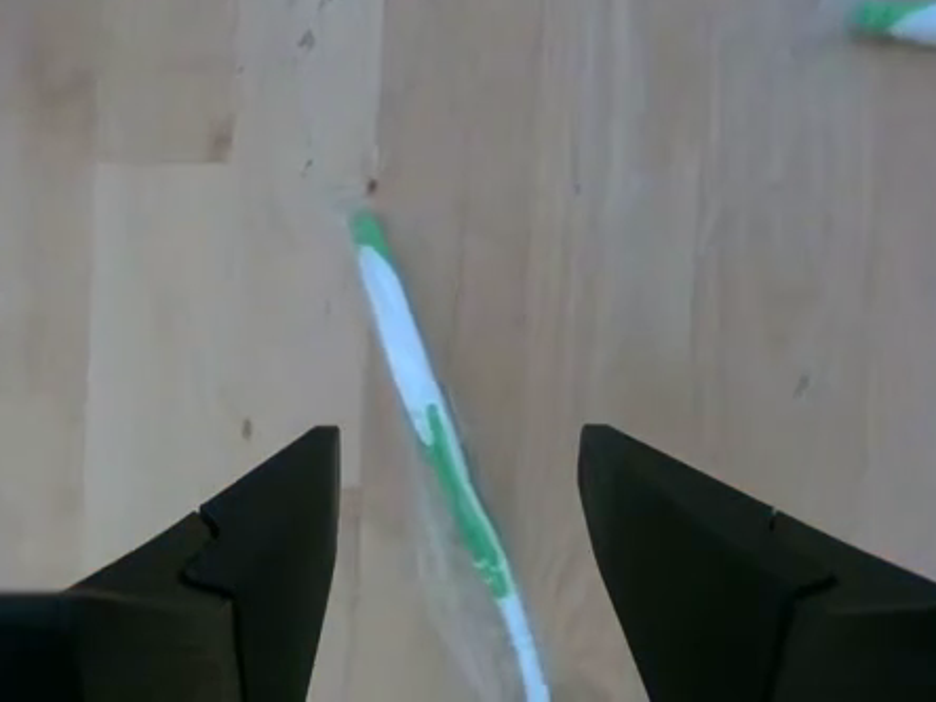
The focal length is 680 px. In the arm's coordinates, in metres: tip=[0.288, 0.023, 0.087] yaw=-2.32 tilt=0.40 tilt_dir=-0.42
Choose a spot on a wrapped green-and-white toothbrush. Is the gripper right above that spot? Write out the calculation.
Wrapped green-and-white toothbrush: pixel (431, 418)
Going straight down, the gripper lands at: (471, 403)
Gap right in the image ≈ -0.011 m
Gap up in the image ≈ -0.004 m
Image right, in the arm's axes = (cos(yaw), sin(yaw)) = (cos(-2.32), sin(-2.32)) = (-0.681, -0.732)
Image up, in the arm's axes = (-sin(yaw), cos(yaw)) = (0.732, -0.681)
Move = gap right × image right + gap up × image up = -0.011 × (-0.681, -0.732) + (-0.004) × (0.732, -0.681) = (0.005, 0.011) m
New position = tip + move = (0.288, 0.023) + (0.005, 0.011) = (0.293, 0.034) m
Distance to move = √(0.005² + 0.011²) = 0.012 m
Lined up (within 0.02 m)? 0.012 < 0.02, so yes
